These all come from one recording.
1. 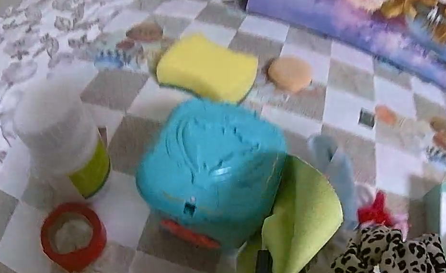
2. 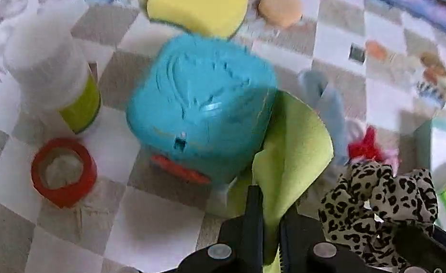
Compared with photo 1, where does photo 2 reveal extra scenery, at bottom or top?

Bottom

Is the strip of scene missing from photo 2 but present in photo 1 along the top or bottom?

Top

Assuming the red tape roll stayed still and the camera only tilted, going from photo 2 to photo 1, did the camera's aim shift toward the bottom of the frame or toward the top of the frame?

Toward the top of the frame

